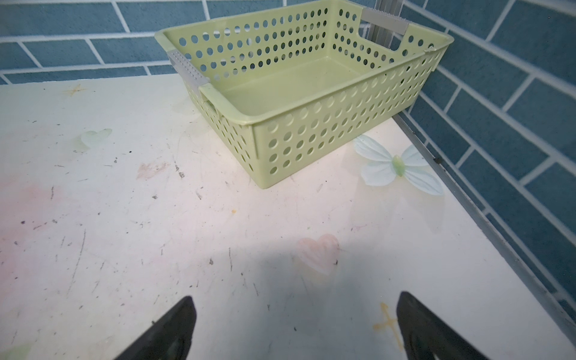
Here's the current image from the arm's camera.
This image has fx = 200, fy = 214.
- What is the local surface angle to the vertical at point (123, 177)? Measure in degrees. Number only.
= 90
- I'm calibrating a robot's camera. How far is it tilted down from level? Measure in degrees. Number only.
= 50
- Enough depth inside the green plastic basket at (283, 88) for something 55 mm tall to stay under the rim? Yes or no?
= Yes
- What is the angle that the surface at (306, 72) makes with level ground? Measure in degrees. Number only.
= 1
